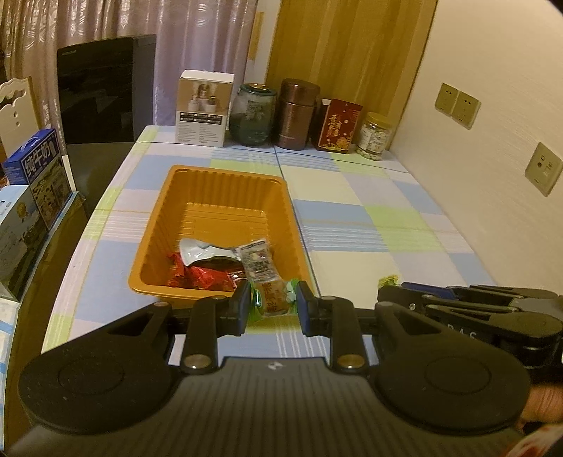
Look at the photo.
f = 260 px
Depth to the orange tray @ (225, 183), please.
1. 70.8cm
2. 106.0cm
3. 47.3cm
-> 3. 47.3cm
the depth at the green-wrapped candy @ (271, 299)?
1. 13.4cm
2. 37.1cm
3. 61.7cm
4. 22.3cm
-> 1. 13.4cm
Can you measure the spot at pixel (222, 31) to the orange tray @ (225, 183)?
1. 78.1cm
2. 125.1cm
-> 2. 125.1cm
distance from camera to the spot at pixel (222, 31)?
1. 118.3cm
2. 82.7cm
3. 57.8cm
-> 1. 118.3cm
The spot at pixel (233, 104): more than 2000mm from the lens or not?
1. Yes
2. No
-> 2. No
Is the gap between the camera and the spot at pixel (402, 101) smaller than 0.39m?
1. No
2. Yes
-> 1. No
